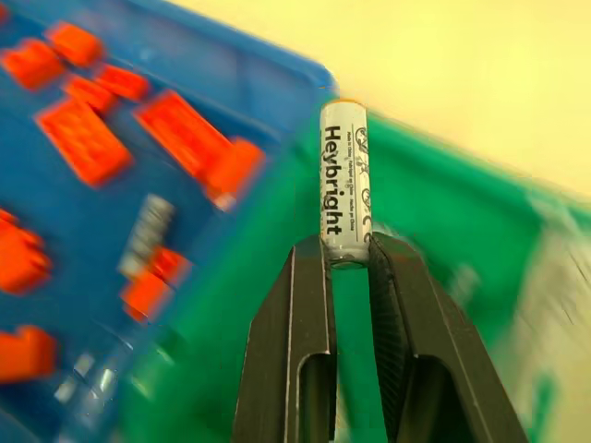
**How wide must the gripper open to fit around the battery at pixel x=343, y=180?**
13 millimetres

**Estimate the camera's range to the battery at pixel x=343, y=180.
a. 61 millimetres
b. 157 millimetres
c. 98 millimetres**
c. 98 millimetres

